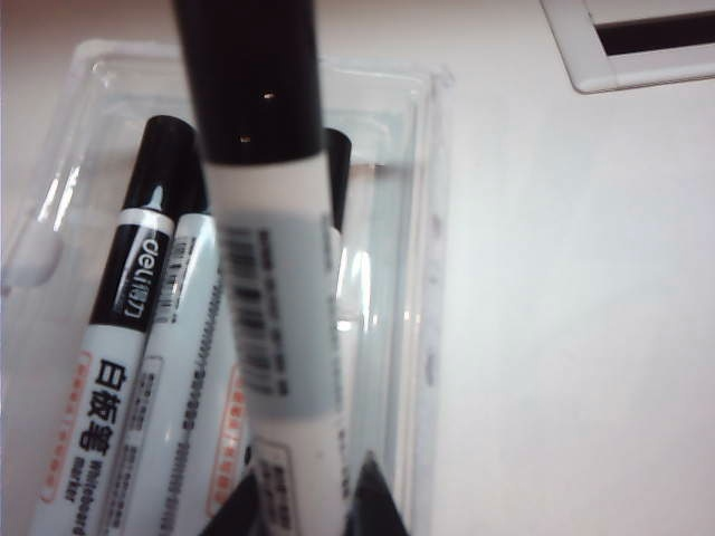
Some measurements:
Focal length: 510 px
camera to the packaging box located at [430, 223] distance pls The packaging box located at [430, 223] has a depth from the camera of 15.1 cm.
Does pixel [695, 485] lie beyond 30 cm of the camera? no
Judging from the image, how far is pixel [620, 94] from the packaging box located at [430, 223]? Taking depth into account, pixel [620, 94] and the packaging box located at [430, 223] are 7.9 cm apart.
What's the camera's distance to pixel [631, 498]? In this image, the depth of pixel [631, 498] is roughly 12.4 cm.
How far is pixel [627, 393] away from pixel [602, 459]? Measured in 3D, the distance from pixel [627, 393] to pixel [602, 459] is 1.9 cm.
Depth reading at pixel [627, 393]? The camera sees pixel [627, 393] at a depth of 13.3 cm.
